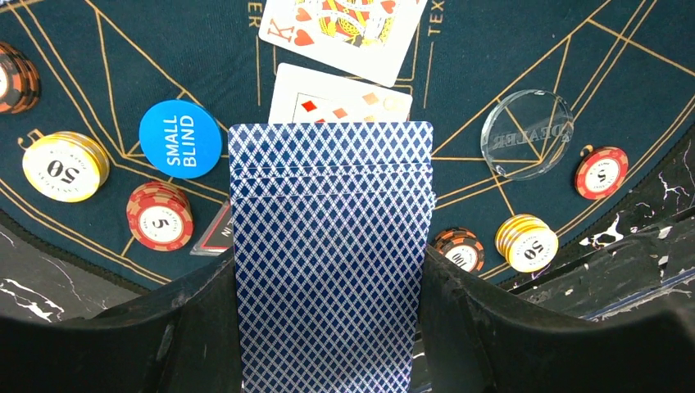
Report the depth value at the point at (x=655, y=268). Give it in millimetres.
326 mm
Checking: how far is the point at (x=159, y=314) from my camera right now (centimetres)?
7.2 cm
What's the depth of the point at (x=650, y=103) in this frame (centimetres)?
25.2 cm
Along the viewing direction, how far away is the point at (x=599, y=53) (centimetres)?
23.4 cm
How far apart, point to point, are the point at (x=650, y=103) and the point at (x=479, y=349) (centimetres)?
28.4 cm
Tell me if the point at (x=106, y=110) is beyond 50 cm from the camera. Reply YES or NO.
NO
